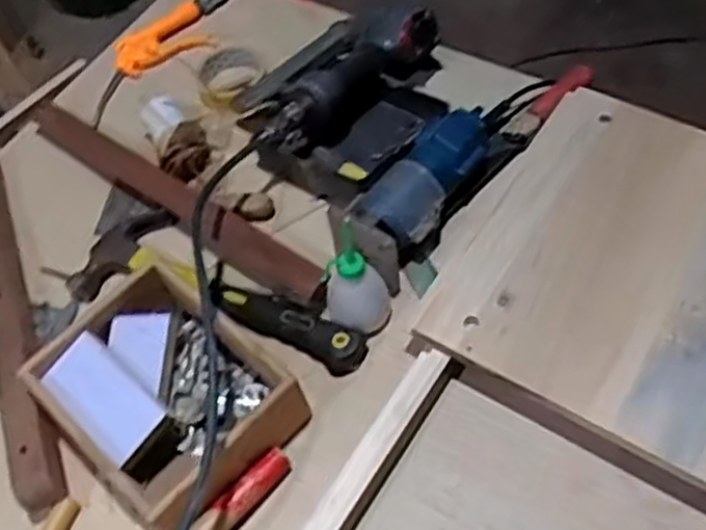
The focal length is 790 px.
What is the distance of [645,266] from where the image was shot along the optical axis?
2.434 ft

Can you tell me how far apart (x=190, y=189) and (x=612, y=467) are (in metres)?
0.52

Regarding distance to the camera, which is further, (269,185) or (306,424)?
(269,185)

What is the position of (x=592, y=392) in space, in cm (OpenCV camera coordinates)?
(21.0, 11.2, 68.3)

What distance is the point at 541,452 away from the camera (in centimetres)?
71.9

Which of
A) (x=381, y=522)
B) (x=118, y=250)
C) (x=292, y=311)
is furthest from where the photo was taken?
(x=118, y=250)

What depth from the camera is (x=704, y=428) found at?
0.65 metres

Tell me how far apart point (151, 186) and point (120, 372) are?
248mm

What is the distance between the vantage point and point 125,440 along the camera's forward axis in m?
0.70

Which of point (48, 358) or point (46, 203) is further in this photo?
point (46, 203)

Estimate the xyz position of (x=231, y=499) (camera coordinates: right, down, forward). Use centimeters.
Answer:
(-10.7, 20.7, 69.9)

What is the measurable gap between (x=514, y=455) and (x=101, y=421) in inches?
14.82

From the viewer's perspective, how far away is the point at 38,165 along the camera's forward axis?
0.95 meters

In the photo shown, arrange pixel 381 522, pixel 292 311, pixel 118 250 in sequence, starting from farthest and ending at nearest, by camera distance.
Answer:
pixel 118 250 > pixel 292 311 > pixel 381 522

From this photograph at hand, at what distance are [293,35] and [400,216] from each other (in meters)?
0.41

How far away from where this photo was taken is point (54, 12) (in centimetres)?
216.6

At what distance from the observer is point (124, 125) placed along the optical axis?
3.153 ft

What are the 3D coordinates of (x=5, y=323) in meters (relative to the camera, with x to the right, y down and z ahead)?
(-0.346, 0.059, 0.801)

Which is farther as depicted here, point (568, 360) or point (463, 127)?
point (463, 127)

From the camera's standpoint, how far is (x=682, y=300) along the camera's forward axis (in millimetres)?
719

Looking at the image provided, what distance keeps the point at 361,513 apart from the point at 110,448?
22.8 centimetres

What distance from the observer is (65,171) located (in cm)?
94.6

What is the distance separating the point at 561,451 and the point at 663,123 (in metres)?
0.36
